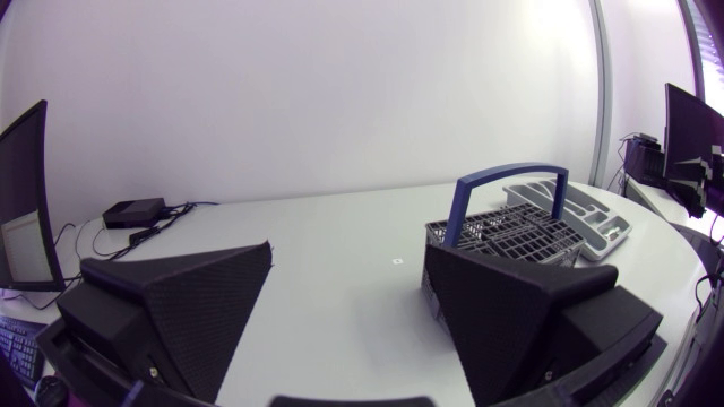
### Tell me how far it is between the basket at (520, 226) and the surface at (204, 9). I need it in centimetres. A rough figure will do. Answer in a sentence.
The estimated distance from the surface at (204, 9) to the basket at (520, 226) is 95 cm.

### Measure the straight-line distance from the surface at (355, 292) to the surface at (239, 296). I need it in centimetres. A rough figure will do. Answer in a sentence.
Measured in 3D, the distance from the surface at (355, 292) to the surface at (239, 296) is 34 cm.

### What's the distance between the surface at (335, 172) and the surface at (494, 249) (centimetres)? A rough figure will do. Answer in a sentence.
The vector from the surface at (335, 172) to the surface at (494, 249) has a length of 58 cm.

